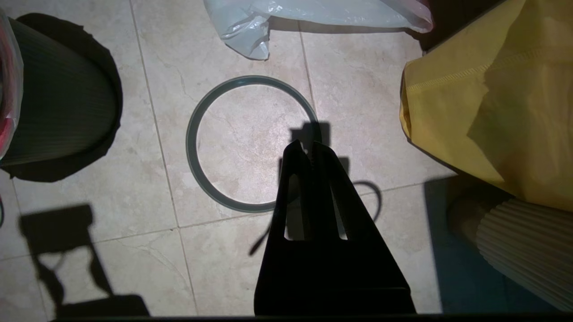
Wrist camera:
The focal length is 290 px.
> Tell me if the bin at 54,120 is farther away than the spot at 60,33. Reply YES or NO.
NO
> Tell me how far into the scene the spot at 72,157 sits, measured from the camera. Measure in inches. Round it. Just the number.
22
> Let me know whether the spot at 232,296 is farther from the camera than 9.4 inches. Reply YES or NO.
YES
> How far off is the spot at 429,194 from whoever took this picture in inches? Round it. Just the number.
22
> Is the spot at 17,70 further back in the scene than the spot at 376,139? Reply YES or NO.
NO
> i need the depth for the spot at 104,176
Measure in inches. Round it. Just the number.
22
